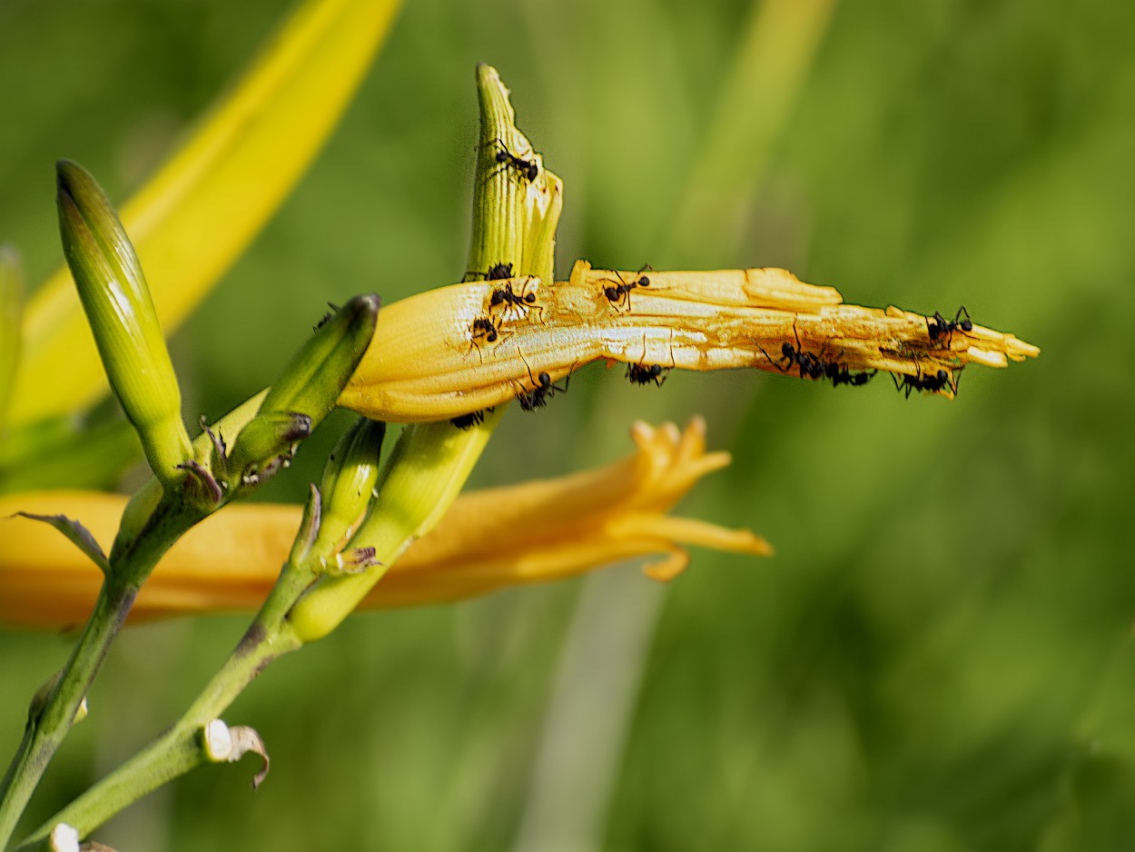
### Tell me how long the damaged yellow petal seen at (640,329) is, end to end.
6.8cm.

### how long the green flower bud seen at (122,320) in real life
3.3cm.

